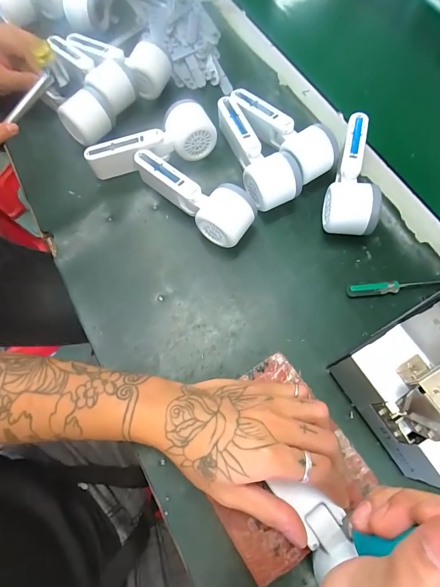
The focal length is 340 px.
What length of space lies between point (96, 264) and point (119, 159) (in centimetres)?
14.0

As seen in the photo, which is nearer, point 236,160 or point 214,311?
point 214,311

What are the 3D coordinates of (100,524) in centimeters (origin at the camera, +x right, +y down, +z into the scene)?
(-14.7, 28.4, 41.6)

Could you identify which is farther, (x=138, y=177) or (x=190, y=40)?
(x=190, y=40)

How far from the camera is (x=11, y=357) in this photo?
31.2 centimetres

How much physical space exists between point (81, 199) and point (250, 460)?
1.256 ft

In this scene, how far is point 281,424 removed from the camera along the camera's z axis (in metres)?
0.26

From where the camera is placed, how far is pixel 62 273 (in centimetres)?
41.4

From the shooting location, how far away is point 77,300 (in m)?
0.41

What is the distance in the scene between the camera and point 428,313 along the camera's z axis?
0.26 metres

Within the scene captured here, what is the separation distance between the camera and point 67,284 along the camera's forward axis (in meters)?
0.41

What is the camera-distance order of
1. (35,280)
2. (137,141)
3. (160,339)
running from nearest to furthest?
(160,339)
(137,141)
(35,280)

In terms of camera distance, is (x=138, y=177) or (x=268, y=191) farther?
(x=138, y=177)

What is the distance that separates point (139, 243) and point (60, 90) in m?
0.23

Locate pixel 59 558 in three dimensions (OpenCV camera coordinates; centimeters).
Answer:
(-16.3, 26.9, 34.3)

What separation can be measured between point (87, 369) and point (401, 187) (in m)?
0.43

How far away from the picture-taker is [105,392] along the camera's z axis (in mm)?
285

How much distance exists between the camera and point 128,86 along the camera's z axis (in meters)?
0.49

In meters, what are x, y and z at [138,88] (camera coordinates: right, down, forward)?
(-0.122, -0.305, 0.504)

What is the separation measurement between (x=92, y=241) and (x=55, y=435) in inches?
9.27

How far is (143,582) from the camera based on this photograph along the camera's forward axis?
0.42 metres

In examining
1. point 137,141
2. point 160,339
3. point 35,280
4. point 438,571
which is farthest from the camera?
point 35,280

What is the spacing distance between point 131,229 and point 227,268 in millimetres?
135
